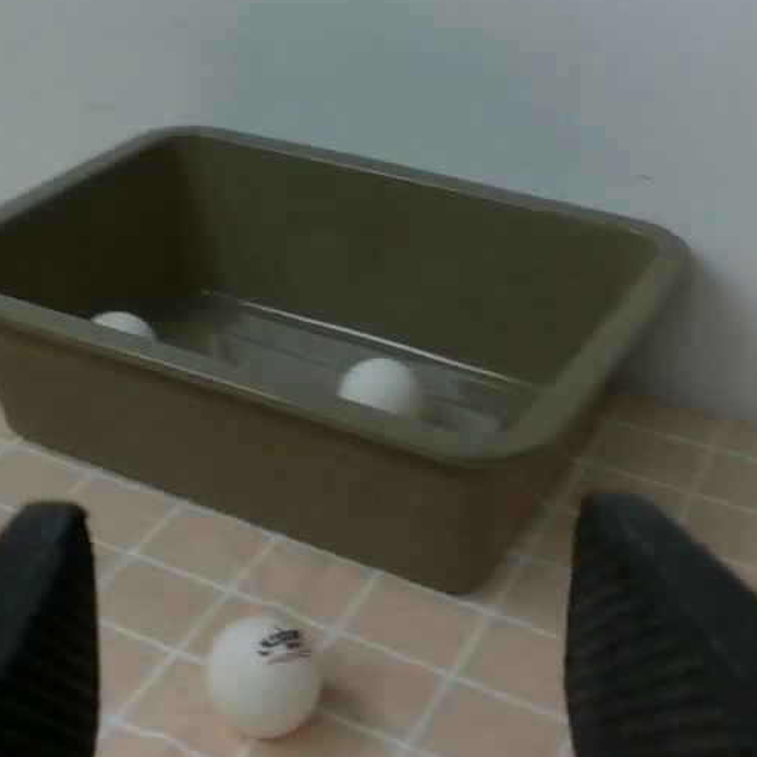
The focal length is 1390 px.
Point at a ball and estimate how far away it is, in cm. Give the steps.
Location: (265, 681)
Edge pixels: (207, 690), (316, 663)
Size in the image = √((316 - 207)² + (690 - 663)²) = 112 px
Physical size ≈ 3.8 cm
Depth = focal length · physical size / size in the image = 1390 · 3.8 / 112 = 47.2 cm
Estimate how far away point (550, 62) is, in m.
0.663
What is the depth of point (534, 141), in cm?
68.5
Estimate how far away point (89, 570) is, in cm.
10.9
